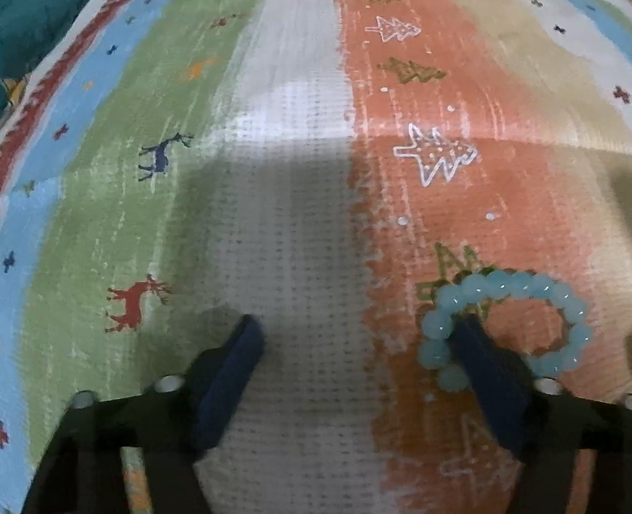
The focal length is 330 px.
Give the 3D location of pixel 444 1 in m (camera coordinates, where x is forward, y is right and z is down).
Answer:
(0.214, 0.110, -0.235)

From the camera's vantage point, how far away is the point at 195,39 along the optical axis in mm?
210

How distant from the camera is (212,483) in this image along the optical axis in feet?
0.32

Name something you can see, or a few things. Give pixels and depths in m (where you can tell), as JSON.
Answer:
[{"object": "striped cloth", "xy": [299, 206], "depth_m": 0.139}, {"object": "light blue bead bracelet", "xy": [512, 318]}]

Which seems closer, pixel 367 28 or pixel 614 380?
pixel 614 380

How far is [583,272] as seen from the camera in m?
0.11

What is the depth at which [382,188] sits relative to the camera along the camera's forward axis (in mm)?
139

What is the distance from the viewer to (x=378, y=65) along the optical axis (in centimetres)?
17.4

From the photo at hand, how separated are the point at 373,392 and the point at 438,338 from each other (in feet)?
0.10

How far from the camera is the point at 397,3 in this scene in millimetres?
212

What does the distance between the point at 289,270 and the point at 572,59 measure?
290mm

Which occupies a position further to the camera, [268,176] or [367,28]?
[367,28]

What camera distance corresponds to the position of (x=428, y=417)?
0.333 ft

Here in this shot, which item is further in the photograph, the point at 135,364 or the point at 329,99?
the point at 329,99

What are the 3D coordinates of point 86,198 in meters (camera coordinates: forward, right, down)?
(0.155, -0.136, -0.031)

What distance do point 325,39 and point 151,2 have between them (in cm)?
27.9

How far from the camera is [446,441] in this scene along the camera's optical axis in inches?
3.80
